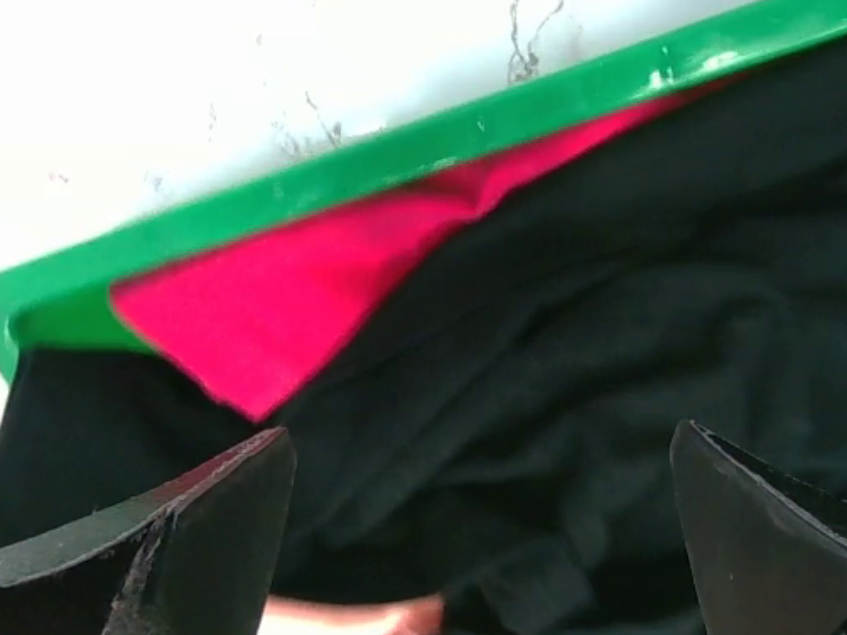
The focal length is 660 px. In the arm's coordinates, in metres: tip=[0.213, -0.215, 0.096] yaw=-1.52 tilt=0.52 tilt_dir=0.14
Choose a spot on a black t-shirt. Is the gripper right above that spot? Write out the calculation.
Black t-shirt: at (647, 343)
Going straight down, the gripper lands at: (488, 379)
Offset right in the image ≈ 0.044 m
Offset up in the image ≈ 0.010 m
Image right, in the arm's axes = (cos(yaw), sin(yaw)) = (cos(-1.52), sin(-1.52)) = (0.051, -0.999)
Image up, in the arm's axes = (-sin(yaw), cos(yaw)) = (0.999, 0.051)
Move = offset right · image right + offset up · image up = 0.044 · (0.051, -0.999) + 0.010 · (0.999, 0.051) = (0.012, -0.043) m
New position = tip + move = (0.213, -0.215) + (0.012, -0.043) = (0.225, -0.258) m
Distance to move = √(0.012² + (-0.043)²) = 0.045 m
Lined up (within 0.02 m)? 0.045 ≥ 0.02, so no
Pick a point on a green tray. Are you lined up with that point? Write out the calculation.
Green tray: at (360, 149)
Going straight down, the gripper lands at: (488, 379)
Offset right in the image ≈ -0.028 m
Offset up in the image ≈ 0.062 m
Image right, in the arm's axes = (cos(yaw), sin(yaw)) = (cos(-1.52), sin(-1.52)) = (0.051, -0.999)
Image up, in the arm's axes = (-sin(yaw), cos(yaw)) = (0.999, 0.051)
Move = offset right · image right + offset up · image up = -0.028 · (0.051, -0.999) + 0.062 · (0.999, 0.051) = (0.061, 0.031) m
New position = tip + move = (0.213, -0.215) + (0.061, 0.031) = (0.274, -0.184) m
Distance to move = √(0.061² + 0.031²) = 0.068 m
Lined up (within 0.02 m)? 0.068 ≥ 0.02, so no
